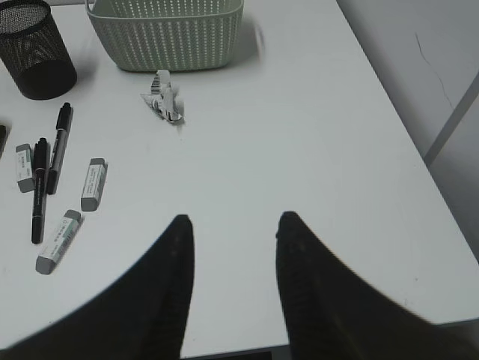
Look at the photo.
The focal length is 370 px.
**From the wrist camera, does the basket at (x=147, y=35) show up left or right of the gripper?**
Left

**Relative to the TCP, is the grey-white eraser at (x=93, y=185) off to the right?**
No

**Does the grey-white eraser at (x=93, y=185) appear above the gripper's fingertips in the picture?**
Yes

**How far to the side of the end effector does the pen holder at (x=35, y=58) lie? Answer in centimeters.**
23.0 cm left

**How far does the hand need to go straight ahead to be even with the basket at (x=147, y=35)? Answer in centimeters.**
38.0 cm

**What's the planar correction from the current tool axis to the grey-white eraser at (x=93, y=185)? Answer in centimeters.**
14.5 cm left and 10.3 cm down

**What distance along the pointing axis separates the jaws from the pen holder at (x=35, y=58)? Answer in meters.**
0.354 m

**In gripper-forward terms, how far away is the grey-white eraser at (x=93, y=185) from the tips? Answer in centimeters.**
24.4 cm

